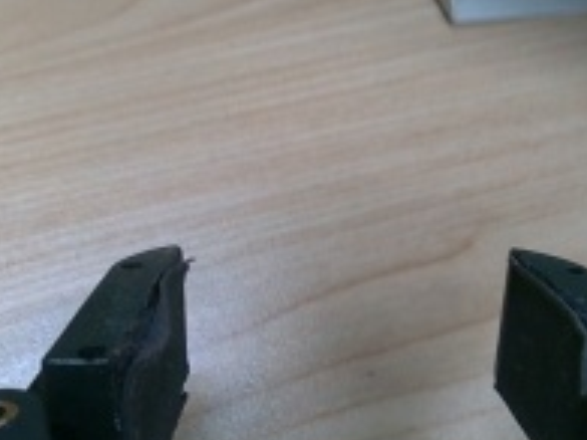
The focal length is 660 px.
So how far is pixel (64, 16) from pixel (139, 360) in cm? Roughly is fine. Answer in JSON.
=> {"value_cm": 11}
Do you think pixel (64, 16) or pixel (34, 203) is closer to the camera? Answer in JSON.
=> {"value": "pixel (34, 203)"}
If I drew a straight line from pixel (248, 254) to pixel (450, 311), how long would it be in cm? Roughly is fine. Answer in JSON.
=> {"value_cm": 4}
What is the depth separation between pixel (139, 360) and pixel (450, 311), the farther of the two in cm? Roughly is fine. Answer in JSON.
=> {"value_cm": 5}
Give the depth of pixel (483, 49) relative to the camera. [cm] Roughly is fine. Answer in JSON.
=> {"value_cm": 17}
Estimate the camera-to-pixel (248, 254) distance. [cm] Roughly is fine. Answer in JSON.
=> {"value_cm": 13}
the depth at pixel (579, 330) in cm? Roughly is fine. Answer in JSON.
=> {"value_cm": 8}
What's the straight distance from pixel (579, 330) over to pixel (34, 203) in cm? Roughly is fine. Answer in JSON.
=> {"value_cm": 10}
